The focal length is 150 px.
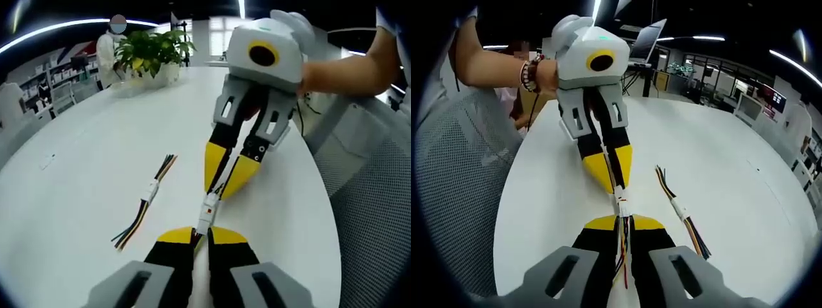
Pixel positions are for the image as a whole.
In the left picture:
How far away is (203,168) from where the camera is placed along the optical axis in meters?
0.214

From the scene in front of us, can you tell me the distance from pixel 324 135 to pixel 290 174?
15.3cm

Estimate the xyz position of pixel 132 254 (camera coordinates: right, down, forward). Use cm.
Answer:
(-7.3, 10.1, 11.3)

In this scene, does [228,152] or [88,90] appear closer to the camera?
[228,152]

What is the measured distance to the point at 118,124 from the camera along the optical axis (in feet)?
1.140

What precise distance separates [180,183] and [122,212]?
0.084m

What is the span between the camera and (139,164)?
222 millimetres

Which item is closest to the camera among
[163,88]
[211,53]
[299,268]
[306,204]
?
[299,268]

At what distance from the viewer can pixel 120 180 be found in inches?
7.66

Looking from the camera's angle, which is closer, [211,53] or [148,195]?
[148,195]

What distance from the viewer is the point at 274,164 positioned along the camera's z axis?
8.67 inches

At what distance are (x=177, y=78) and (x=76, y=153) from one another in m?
0.562

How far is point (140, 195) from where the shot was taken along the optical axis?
17.5 centimetres

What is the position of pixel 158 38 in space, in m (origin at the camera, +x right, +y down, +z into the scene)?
(-0.204, -0.512, 0.491)

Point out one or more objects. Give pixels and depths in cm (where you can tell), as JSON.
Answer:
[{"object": "potted plant", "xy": [148, 53], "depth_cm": 50.6}, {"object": "round white table", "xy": [85, 167], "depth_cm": 21.6}, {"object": "white JST connector", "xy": [206, 212], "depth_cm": 13.4}, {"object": "spare multicoloured wire harness", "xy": [145, 199]}, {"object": "mesh chair", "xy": [384, 208]}]

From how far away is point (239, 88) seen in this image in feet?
0.490

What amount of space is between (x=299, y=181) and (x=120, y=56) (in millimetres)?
843

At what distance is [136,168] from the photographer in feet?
0.703
